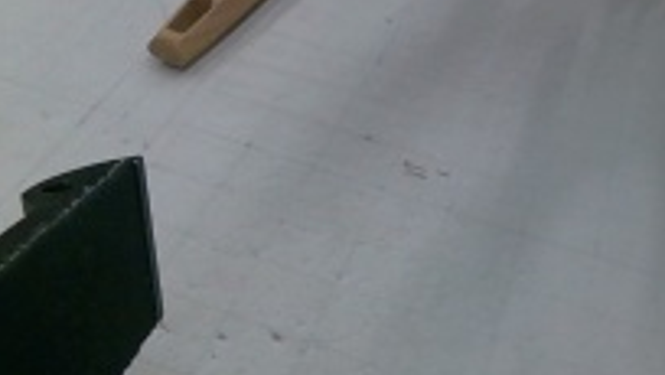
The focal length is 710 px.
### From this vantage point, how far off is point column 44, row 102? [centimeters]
About 25.7 cm.

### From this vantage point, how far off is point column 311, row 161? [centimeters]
About 24.0 cm.

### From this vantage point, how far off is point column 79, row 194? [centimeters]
About 8.6 cm.

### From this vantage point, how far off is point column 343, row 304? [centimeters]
About 20.4 cm.

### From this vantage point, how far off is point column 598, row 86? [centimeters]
About 26.8 cm.

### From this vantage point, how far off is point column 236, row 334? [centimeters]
About 19.8 cm.

